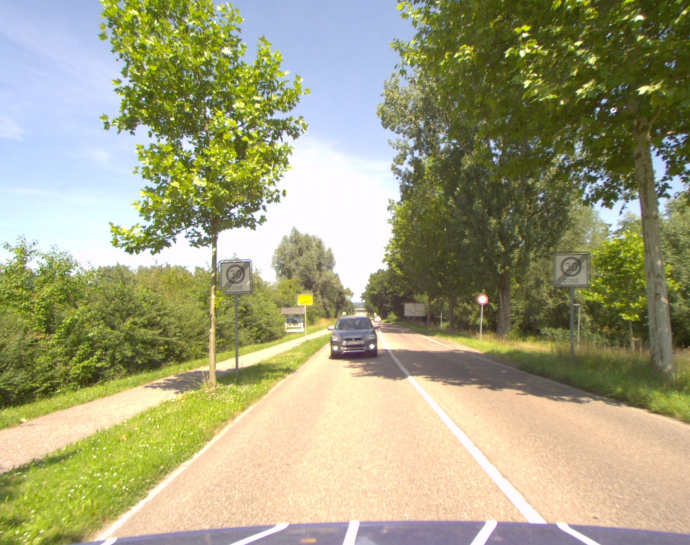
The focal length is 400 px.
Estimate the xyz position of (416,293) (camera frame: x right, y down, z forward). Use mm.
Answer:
(13169, 3973, 74264)

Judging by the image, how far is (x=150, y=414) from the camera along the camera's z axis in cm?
732

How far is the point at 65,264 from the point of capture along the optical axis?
13.1m

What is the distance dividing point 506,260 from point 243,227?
23.7 metres

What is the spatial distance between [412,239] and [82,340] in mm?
41384

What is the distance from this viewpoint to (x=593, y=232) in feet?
138

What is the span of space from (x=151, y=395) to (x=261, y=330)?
17939mm

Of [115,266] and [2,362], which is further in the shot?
[115,266]

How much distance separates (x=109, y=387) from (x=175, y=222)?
6097 millimetres

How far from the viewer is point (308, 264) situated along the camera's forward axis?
7799 cm

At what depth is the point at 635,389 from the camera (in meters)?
7.04

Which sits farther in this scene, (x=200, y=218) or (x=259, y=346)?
(x=259, y=346)

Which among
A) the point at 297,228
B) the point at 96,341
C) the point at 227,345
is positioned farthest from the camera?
the point at 297,228

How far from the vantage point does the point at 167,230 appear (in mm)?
8741

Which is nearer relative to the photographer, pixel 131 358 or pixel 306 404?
pixel 306 404

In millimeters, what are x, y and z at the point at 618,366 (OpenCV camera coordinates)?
(6600, 2267, 9417)

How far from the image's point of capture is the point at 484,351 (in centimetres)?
1849

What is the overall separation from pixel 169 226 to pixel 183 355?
9.34 metres

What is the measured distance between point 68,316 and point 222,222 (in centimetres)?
715

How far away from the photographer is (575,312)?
41.0 metres

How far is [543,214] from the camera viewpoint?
2951cm

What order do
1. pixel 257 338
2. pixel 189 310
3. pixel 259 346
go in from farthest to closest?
pixel 257 338 > pixel 259 346 > pixel 189 310

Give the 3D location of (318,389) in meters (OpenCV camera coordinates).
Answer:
(-0.63, 2.75, 9.30)
